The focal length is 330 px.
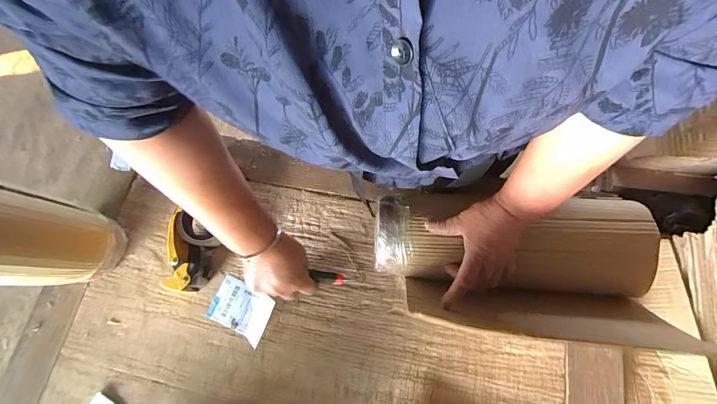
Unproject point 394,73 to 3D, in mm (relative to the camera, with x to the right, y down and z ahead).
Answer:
(19, -68, 176)

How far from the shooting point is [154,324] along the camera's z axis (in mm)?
557

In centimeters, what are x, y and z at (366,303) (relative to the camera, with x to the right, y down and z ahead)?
(1.3, 17.0, 55.4)

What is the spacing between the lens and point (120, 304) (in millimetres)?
569

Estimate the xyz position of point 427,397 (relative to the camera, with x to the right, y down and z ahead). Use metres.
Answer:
(0.106, 0.299, 0.500)

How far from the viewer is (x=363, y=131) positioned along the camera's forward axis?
21.1 cm

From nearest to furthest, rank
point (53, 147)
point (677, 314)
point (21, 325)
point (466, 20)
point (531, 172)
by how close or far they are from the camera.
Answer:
point (466, 20), point (531, 172), point (677, 314), point (21, 325), point (53, 147)

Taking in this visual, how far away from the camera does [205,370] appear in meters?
0.531

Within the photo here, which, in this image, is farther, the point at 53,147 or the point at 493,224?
the point at 53,147

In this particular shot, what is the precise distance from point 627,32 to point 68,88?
35.9 centimetres

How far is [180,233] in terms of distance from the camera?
1.844ft

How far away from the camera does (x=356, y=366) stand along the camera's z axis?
0.520m

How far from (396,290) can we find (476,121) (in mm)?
423

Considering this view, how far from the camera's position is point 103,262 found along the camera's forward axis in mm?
556

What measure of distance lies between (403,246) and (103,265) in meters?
0.501

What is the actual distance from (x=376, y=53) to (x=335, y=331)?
18.60 inches

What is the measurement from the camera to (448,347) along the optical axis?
0.524 m

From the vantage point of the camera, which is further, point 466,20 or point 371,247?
point 371,247

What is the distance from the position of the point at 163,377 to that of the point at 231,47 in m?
0.554

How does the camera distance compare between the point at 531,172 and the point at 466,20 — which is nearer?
the point at 466,20

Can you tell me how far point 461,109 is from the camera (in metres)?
0.177

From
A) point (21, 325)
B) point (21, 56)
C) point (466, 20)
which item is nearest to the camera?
point (466, 20)

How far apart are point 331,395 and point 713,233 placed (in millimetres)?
659
